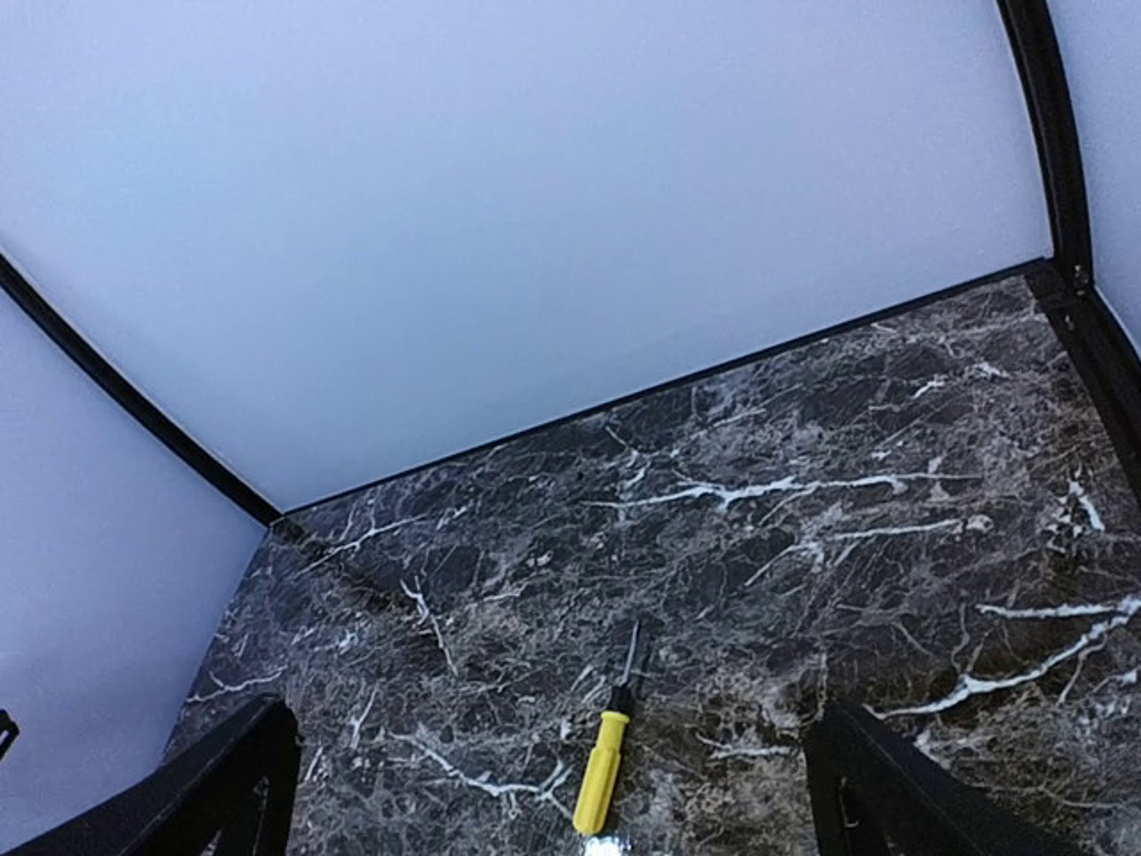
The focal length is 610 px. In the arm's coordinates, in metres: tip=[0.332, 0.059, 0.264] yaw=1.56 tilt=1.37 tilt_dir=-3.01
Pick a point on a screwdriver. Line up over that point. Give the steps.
Screwdriver: pixel (599, 776)
Going straight down, the gripper lands: below the picture
Error right in the picture ~ -0.133 m
Error up in the picture ~ 0.083 m
Picture right, in the arm's axes = (cos(yaw), sin(yaw)) = (cos(1.56), sin(1.56)) = (0.011, 1.000)
Picture up, in the arm's axes = (-sin(yaw), cos(yaw)) = (-1.000, 0.011)
Move = error right * picture right + error up * picture up = -0.133 * (0.011, 1.000) + 0.083 * (-1.000, 0.011) = (-0.084, -0.132) m
Goal = tip + move = (0.332, 0.059) + (-0.084, -0.132) = (0.248, -0.073) m
Length of the move = sqrt((-0.084)**2 + (-0.132)**2) = 0.156 m
Already lined up (within 0.02 m)? 0.156 >= 0.02, so no
